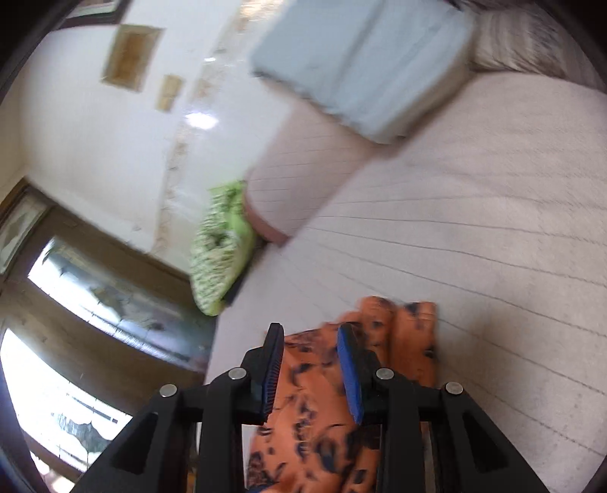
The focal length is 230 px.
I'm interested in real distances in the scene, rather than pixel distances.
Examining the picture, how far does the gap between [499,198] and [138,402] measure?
5.070 feet

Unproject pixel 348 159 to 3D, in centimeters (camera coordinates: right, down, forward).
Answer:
(9.5, -25.1, 50.5)

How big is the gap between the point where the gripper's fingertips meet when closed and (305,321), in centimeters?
29.3

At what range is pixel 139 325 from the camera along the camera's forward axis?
108.9cm

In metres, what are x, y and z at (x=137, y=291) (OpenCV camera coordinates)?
(-1.055, 0.151, 1.167)

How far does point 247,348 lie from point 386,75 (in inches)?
27.41

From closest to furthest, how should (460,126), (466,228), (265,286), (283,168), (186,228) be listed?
1. (466,228)
2. (460,126)
3. (283,168)
4. (265,286)
5. (186,228)

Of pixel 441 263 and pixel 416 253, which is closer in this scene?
pixel 441 263

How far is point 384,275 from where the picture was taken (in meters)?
0.294

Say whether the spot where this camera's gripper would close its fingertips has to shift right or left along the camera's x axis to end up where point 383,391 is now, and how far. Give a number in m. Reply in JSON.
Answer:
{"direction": "right", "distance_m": 0.024}

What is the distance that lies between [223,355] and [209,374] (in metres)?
0.213

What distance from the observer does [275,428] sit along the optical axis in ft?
0.567

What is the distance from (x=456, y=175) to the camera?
23.6cm

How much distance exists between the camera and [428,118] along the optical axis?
1.086 ft

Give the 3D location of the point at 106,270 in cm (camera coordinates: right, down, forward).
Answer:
(-127.6, 2.7, 107.9)

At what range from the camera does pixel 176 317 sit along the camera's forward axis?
1255mm

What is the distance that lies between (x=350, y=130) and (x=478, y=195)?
35.1cm

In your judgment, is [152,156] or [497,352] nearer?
[497,352]

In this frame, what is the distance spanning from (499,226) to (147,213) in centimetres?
154.1

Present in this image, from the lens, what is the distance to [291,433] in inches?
6.30

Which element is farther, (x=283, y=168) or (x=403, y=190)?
(x=283, y=168)

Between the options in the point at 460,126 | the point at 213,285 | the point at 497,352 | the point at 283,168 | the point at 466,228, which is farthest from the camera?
the point at 213,285

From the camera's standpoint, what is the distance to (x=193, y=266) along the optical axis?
2.648ft

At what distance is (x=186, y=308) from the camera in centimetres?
132.1

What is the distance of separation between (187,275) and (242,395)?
1.552 metres

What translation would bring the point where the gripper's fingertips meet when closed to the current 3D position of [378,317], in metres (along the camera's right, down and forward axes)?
(0.061, 0.008, 0.065)

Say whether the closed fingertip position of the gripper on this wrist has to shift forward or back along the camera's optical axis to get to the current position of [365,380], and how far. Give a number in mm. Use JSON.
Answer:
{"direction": "back", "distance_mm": 56}
